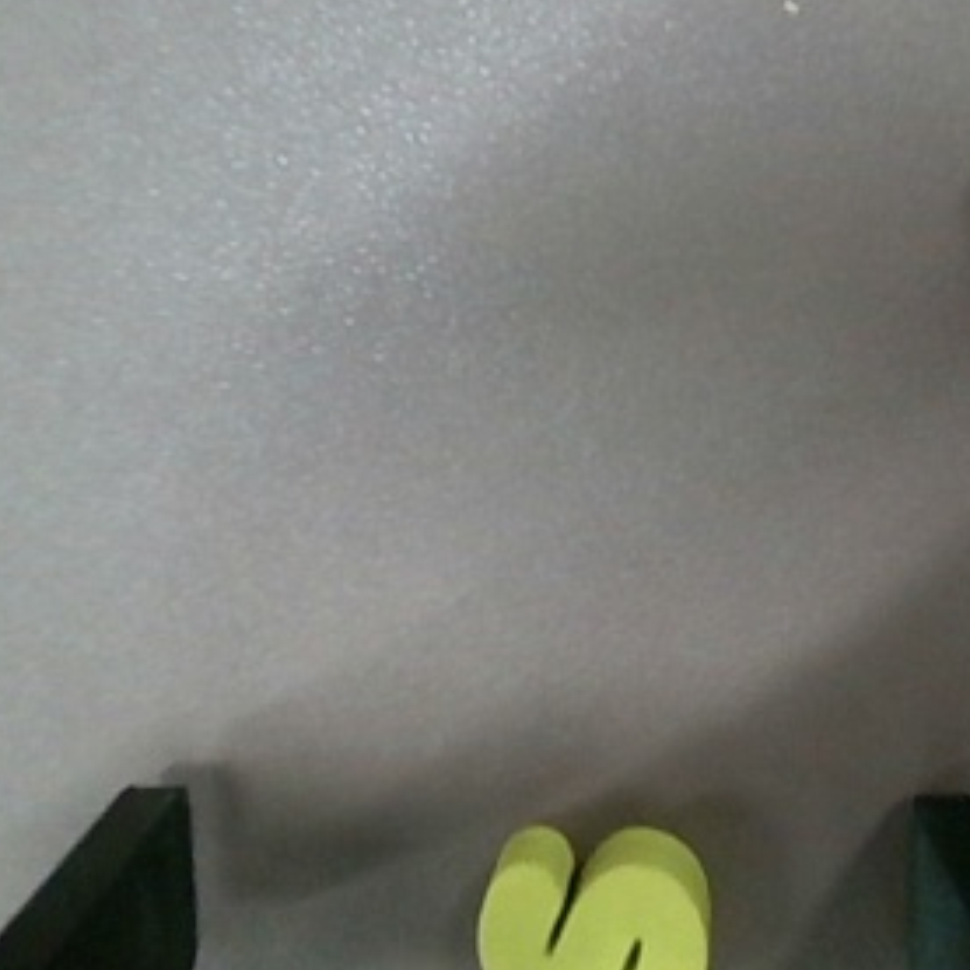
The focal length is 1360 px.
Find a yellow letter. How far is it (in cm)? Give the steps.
Pixel: (558, 954)
Edge pixels: (482, 921), (709, 940)
Apparent span = √((709 - 482)² + (940 - 921)²) = 228 px
Physical span ≈ 2.4 cm
Depth = focal length × physical span / apparent span = 1360 × 2.4 / 228 = 14.3 cm
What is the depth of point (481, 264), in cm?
14.5
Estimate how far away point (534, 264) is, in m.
0.144
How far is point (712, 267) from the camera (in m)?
0.143
